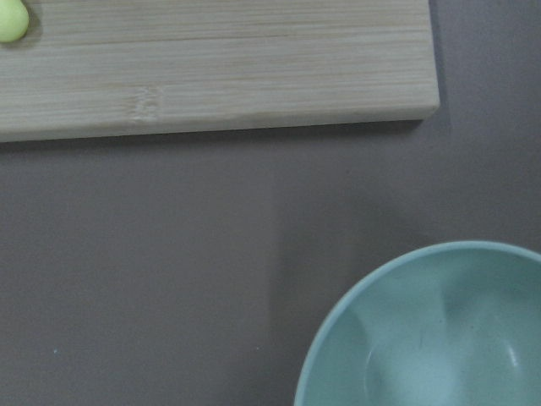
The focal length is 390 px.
camera to point (59, 77) distance pls -> 18.5 cm
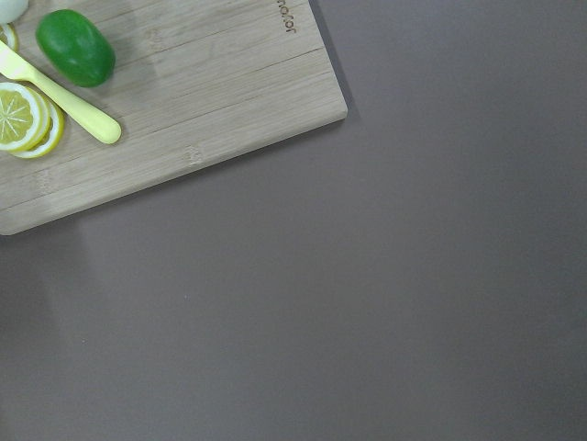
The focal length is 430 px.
camera to point (173, 111) distance pls -> 37.6 cm
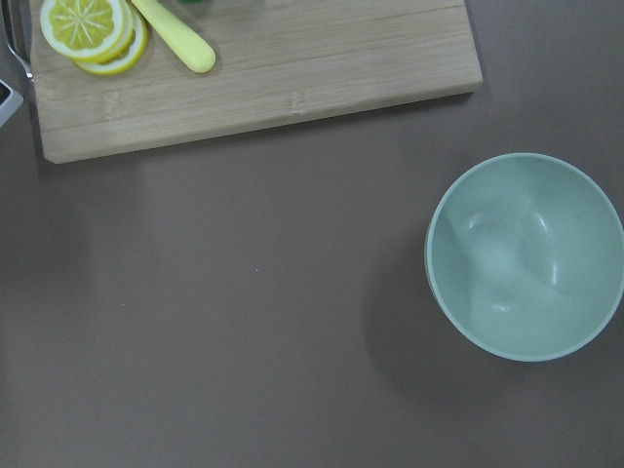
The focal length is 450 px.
camera to point (193, 371) distance pls -> 32.7 cm
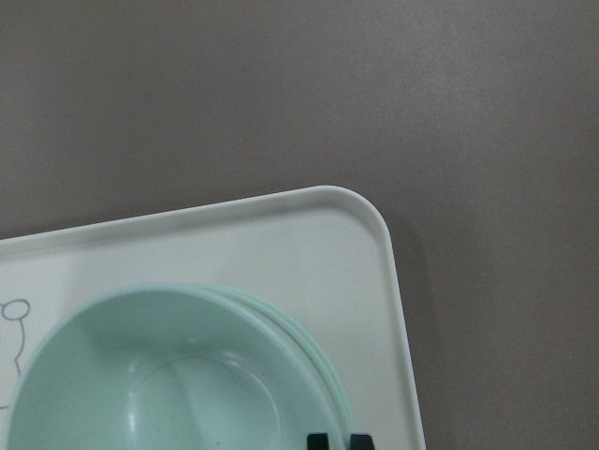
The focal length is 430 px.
camera to point (458, 421) distance pls -> 21.7 cm
